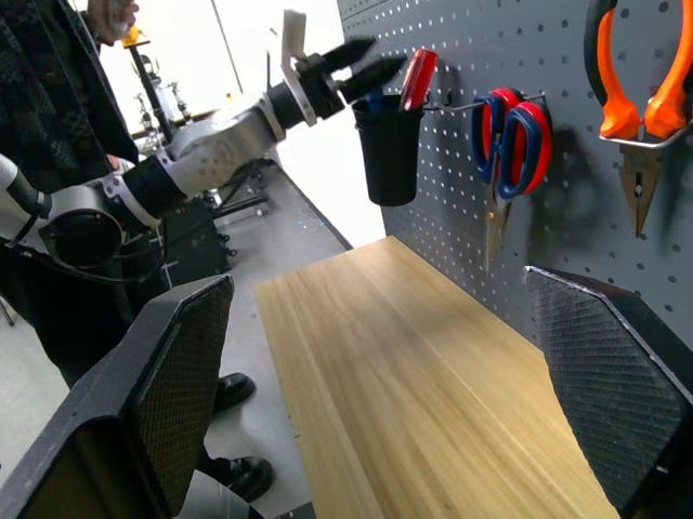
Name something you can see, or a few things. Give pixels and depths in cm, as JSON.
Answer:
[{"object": "person", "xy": [42, 107], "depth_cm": 74.3}]

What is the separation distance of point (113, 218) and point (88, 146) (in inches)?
19.37

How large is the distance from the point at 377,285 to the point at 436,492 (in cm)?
35.5

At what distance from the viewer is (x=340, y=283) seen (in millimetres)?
708

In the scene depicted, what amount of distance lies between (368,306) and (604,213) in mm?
359

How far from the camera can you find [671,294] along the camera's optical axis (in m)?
0.296

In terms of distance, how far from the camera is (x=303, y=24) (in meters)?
0.383

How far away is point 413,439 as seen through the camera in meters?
0.404

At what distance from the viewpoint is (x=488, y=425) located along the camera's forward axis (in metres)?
0.397

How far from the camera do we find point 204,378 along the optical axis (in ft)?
0.266

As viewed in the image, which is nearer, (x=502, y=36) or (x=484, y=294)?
(x=502, y=36)

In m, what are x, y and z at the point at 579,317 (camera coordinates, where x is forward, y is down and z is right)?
(0.081, 0.012, 0.046)

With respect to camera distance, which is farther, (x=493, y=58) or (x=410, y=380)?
(x=410, y=380)

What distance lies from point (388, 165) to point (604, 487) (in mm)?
437

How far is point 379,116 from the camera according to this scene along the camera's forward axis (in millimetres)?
452

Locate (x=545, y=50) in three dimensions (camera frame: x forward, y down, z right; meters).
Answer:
(0.327, -0.159, 0.158)

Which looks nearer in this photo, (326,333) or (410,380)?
(410,380)

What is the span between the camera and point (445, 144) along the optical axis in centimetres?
50.9
